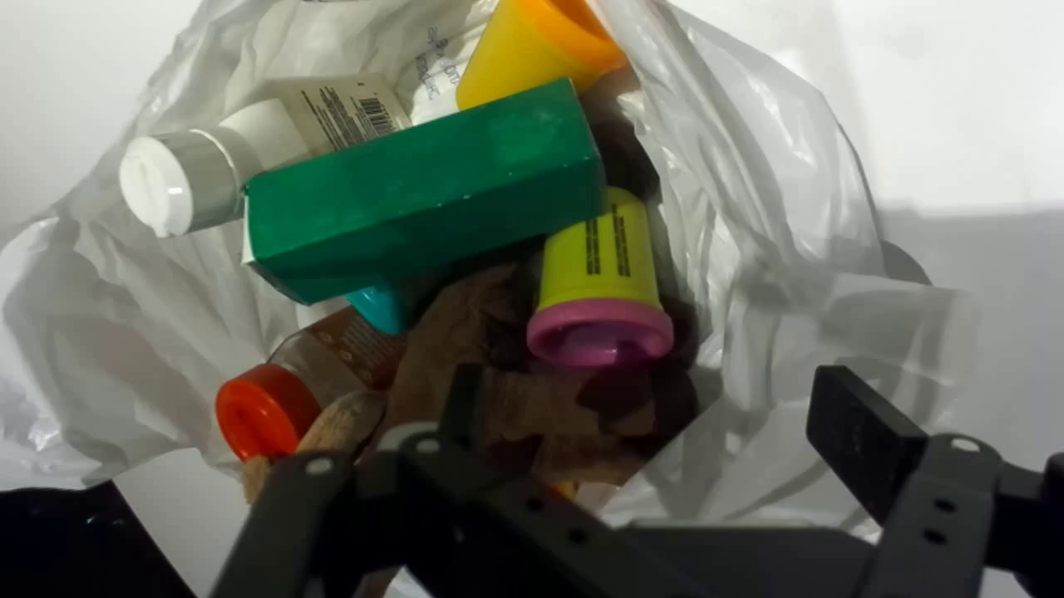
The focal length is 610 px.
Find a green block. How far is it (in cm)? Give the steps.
Position in the image: (423, 190)
Edges: (245, 254), (594, 144)
Size in the image = sqrt((594 - 245)**2 + (254 - 144)**2) = 366 px
True size ~ 11.3 cm
Depth = focal length * true size / size in the image = 610 * 11.3 / 366 = 18.8 cm
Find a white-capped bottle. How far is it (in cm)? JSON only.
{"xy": [273, 132], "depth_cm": 21.1}
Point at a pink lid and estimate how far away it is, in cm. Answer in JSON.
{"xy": [600, 334], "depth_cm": 21.4}
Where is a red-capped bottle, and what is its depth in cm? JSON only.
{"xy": [266, 407], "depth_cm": 22.0}
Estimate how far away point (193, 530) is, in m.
0.54
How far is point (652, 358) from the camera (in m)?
0.22
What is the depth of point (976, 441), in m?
0.12
